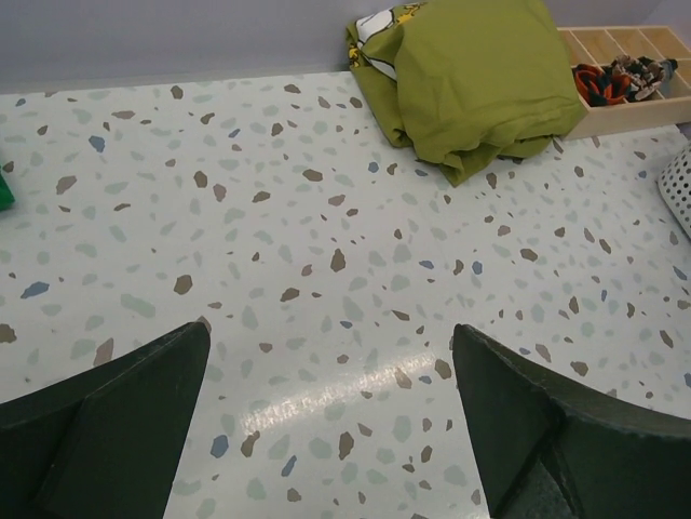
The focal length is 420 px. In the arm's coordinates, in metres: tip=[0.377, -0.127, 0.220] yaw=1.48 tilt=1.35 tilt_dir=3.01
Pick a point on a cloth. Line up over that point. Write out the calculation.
Cloth: pixel (466, 81)
Going straight down, the gripper lands at: (283, 422)
Offset right in the image ≈ 0.153 m
Offset up in the image ≈ 0.318 m
Image right, in the arm's axes = (cos(yaw), sin(yaw)) = (cos(1.48), sin(1.48)) = (0.091, 0.996)
Image up, in the arm's axes = (-sin(yaw), cos(yaw)) = (-0.996, 0.091)
Move = offset right * image right + offset up * image up = 0.153 * (0.091, 0.996) + 0.318 * (-0.996, 0.091) = (-0.303, 0.181) m
New position = tip + move = (0.377, -0.127) + (-0.303, 0.181) = (0.074, 0.054) m
Length of the move = sqrt((-0.303)^2 + 0.181^2) = 0.353 m
Already lined up (within 0.02 m)? 0.353 >= 0.02, so no
